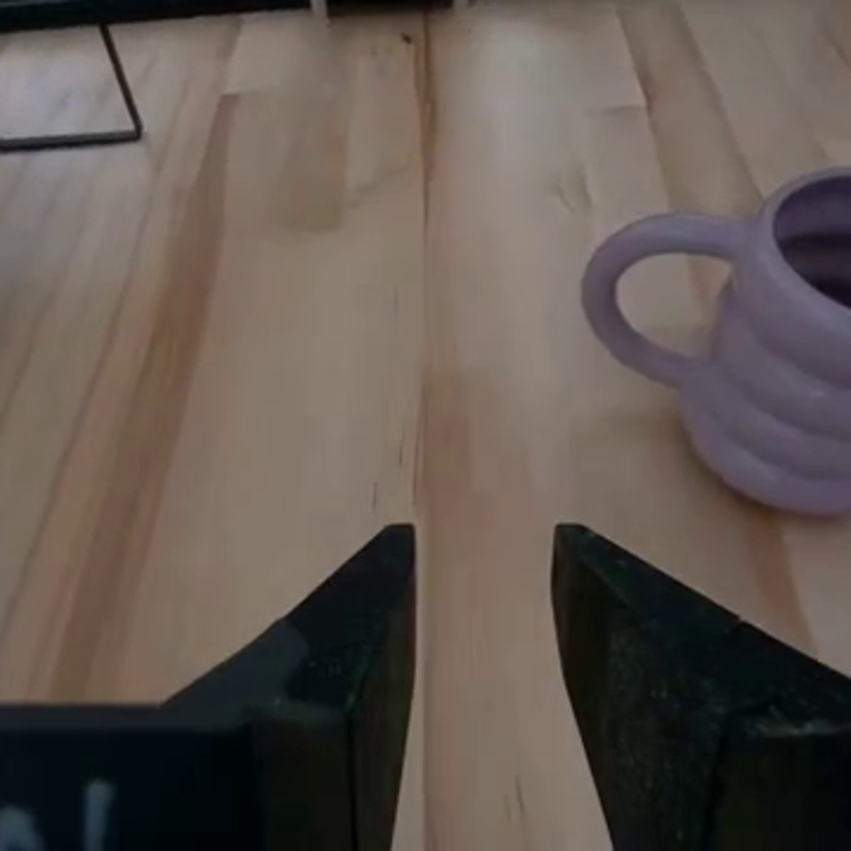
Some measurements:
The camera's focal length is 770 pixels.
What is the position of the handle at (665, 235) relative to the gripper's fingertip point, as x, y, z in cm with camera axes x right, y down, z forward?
[7.2, -8.7, 15.3]
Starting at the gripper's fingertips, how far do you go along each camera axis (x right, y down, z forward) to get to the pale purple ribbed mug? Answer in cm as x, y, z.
[12.0, -2.7, 14.4]
